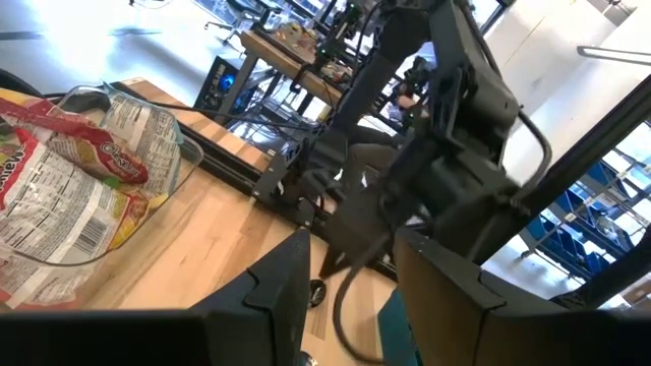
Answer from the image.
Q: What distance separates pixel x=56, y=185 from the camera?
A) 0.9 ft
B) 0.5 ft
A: A
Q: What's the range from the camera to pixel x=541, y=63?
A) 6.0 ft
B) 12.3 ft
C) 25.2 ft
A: B
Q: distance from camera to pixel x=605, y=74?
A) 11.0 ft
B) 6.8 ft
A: A
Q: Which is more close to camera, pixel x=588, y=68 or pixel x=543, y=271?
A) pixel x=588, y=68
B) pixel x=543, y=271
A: A
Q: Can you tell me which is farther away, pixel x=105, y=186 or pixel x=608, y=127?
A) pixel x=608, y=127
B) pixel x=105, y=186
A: A
